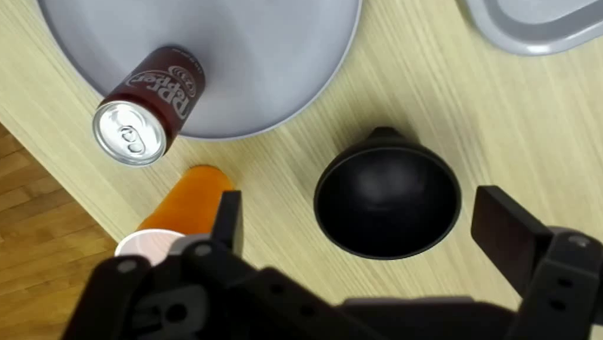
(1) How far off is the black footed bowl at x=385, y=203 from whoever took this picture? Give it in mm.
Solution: 423 millimetres
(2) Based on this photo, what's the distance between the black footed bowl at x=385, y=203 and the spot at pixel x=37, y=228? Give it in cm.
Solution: 149.0 centimetres
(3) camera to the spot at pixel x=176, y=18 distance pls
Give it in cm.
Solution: 35.3 centimetres
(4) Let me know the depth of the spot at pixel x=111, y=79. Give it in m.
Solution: 0.381 metres
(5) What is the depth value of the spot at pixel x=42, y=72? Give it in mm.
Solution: 393 millimetres
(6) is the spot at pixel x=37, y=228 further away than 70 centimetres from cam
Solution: Yep
